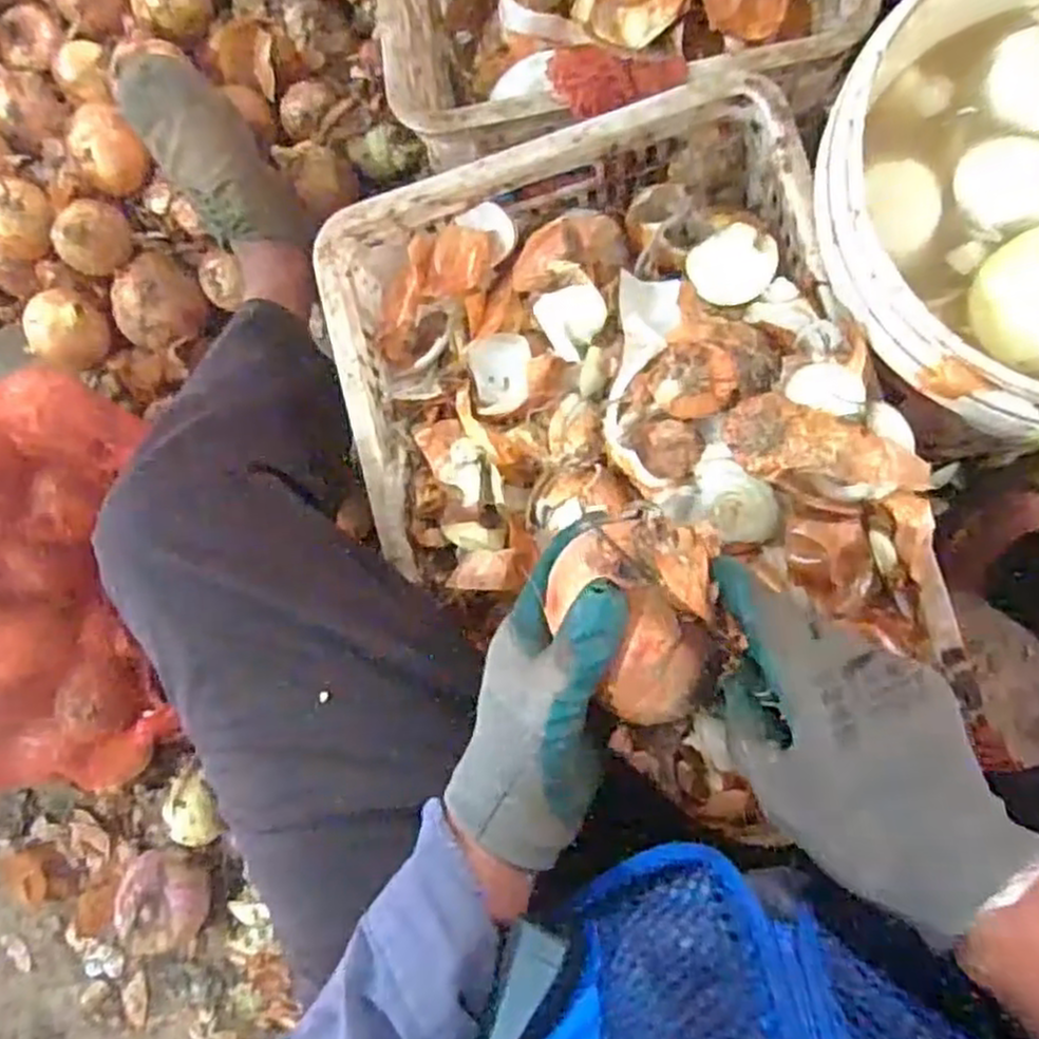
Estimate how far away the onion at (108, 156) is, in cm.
83.5
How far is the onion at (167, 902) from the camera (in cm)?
87.1
